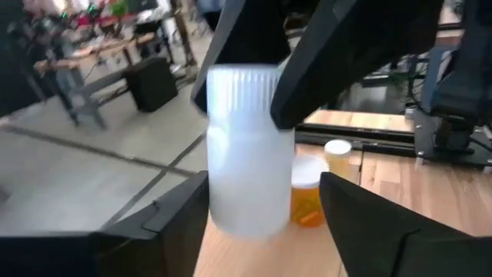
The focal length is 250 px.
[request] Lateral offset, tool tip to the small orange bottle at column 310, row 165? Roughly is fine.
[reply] Right 2 in.
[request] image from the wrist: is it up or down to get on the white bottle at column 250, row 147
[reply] Up.
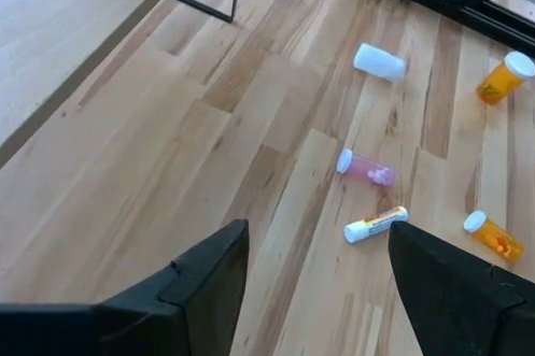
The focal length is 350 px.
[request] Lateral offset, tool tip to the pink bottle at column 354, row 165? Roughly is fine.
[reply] Right 2 in.
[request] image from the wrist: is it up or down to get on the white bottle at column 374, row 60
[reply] Up.
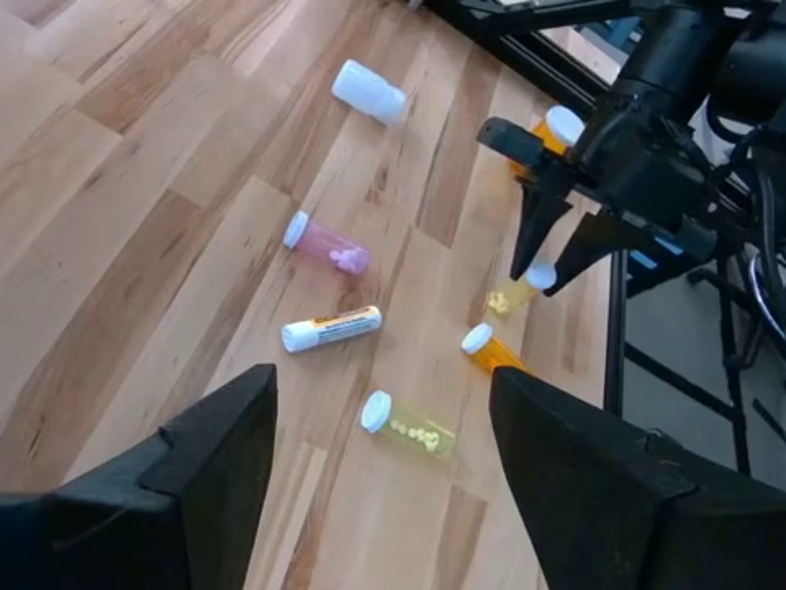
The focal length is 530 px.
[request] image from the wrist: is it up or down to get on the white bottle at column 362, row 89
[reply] Up.
